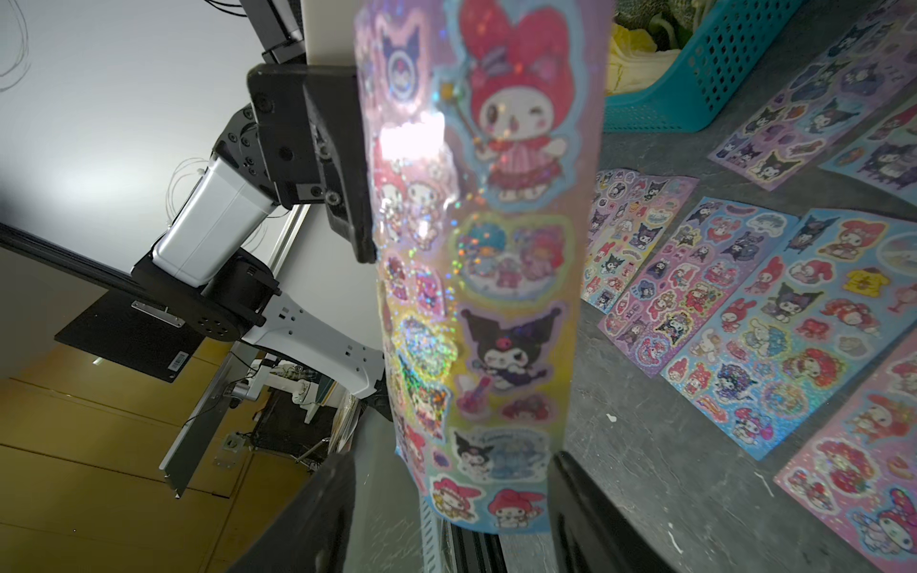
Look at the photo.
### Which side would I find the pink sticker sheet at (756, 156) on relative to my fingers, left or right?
Right

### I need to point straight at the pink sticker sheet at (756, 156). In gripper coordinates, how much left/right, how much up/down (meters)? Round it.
0.29 meters right, then 0.05 meters up

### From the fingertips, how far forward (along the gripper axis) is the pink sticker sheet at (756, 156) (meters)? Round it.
0.27 meters

